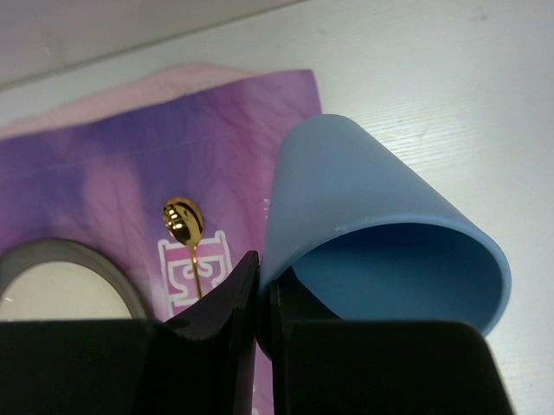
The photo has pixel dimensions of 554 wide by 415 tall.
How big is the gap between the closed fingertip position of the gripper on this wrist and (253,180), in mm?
198

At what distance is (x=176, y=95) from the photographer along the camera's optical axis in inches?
13.65

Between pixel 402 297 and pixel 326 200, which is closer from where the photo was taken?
pixel 326 200

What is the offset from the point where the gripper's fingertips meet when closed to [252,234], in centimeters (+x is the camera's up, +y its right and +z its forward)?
(-0.5, -2.1, 19.3)

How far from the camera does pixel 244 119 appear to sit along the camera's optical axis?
33.4 centimetres

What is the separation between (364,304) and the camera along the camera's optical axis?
6.23 inches

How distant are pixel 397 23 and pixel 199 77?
0.200 metres

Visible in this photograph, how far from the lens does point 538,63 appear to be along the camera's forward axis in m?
0.312

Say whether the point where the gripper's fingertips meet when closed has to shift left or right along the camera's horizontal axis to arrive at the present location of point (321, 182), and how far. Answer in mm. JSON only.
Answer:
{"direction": "right", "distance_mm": 21}

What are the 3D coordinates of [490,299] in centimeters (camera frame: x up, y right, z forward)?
(-3.1, 7.4, 11.9)

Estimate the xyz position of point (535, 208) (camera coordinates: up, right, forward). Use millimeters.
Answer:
(1, 239, 315)

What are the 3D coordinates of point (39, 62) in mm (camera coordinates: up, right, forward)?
(155, -252, 356)

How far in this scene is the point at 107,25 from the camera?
1.081 feet

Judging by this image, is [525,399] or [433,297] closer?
[433,297]

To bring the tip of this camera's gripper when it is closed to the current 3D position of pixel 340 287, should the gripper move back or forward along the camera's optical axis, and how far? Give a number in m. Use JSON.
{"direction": "forward", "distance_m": 0.019}

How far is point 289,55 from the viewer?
33.8 cm

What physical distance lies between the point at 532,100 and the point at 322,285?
29.3 centimetres

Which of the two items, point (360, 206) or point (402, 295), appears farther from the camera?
point (402, 295)

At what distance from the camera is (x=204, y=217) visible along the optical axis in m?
0.346

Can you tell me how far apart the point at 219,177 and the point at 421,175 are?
196 millimetres

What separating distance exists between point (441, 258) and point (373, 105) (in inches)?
8.71

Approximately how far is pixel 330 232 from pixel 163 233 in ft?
0.961

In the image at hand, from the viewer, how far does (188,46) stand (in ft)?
1.154

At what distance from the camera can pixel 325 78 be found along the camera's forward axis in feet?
1.095

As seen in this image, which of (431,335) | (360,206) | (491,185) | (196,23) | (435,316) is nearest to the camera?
(431,335)

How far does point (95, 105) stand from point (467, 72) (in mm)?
376

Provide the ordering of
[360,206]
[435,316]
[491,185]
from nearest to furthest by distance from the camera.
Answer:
[360,206], [435,316], [491,185]
